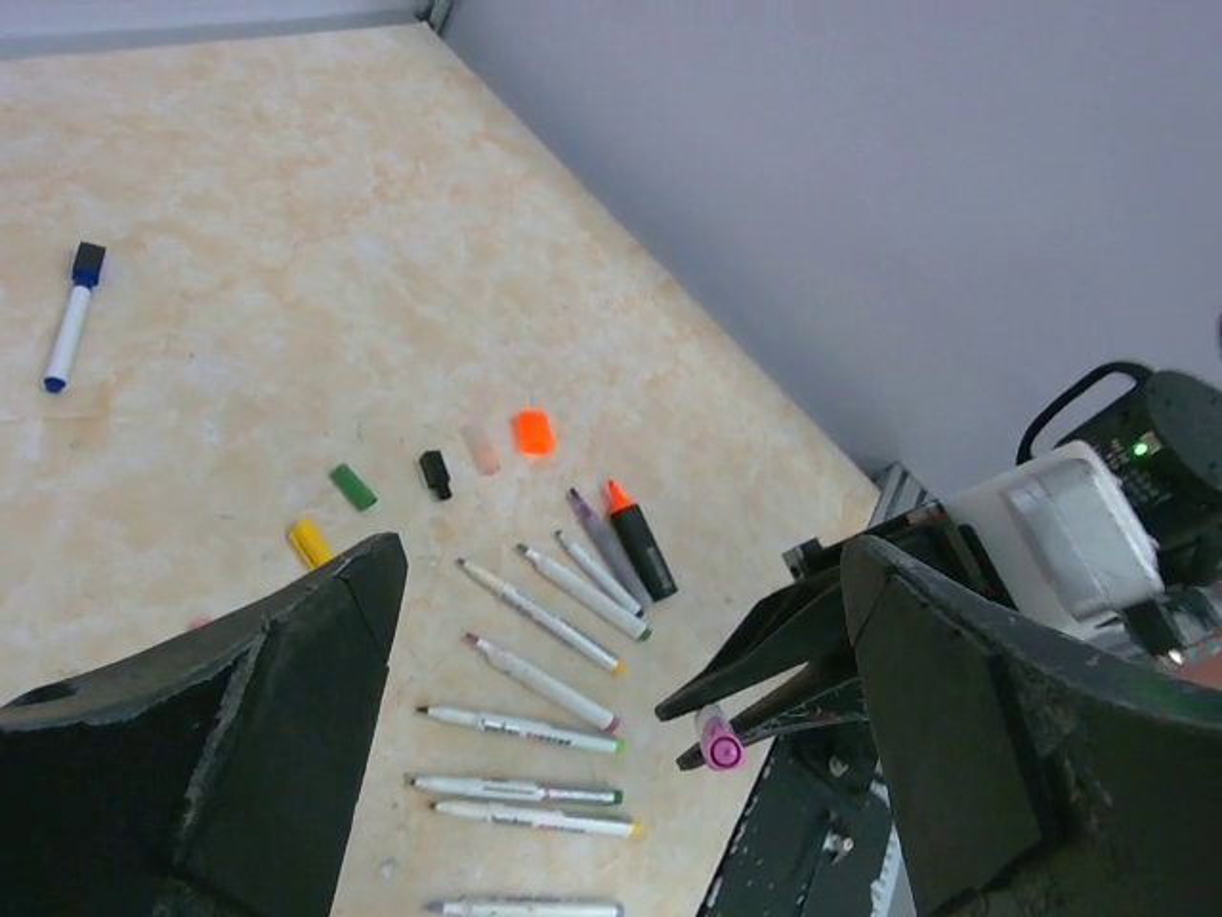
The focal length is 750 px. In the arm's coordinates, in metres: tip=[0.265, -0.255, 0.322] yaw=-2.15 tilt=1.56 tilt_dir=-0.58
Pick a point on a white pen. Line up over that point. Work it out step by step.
White pen: pixel (485, 577)
Spot straight below the gripper: (317, 851)
Gap right in the image ≈ 0.061 m
Gap up in the image ≈ 0.166 m
Image right, in the arm's axes = (cos(yaw), sin(yaw)) = (cos(-2.15), sin(-2.15)) = (-0.547, -0.837)
Image up, in the arm's axes = (-sin(yaw), cos(yaw)) = (0.837, -0.547)
Move = gap right × image right + gap up × image up = 0.061 × (-0.547, -0.837) + 0.166 × (0.837, -0.547) = (0.106, -0.142) m
Target = tip + move = (0.265, -0.255) + (0.106, -0.142) = (0.371, -0.397) m
Length of the move = √(0.106² + (-0.142)²) = 0.177 m
Lined up before the move (within 0.02 m)? 0.177 ≥ 0.02, so no
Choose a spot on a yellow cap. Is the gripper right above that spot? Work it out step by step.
Yellow cap: pixel (308, 539)
Spot straight below the gripper: (317, 851)
Gap right in the image ≈ -0.049 m
Gap up in the image ≈ 0.154 m
Image right, in the arm's axes = (cos(yaw), sin(yaw)) = (cos(-2.15), sin(-2.15)) = (-0.547, -0.837)
Image up, in the arm's axes = (-sin(yaw), cos(yaw)) = (0.837, -0.547)
Move = gap right × image right + gap up × image up = -0.049 × (-0.547, -0.837) + 0.154 × (0.837, -0.547) = (0.156, -0.043) m
Target = tip + move = (0.265, -0.255) + (0.156, -0.043) = (0.421, -0.298) m
Length of the move = √(0.156² + (-0.043)²) = 0.162 m
Lined up (within 0.02 m)? 0.162 ≥ 0.02, so no
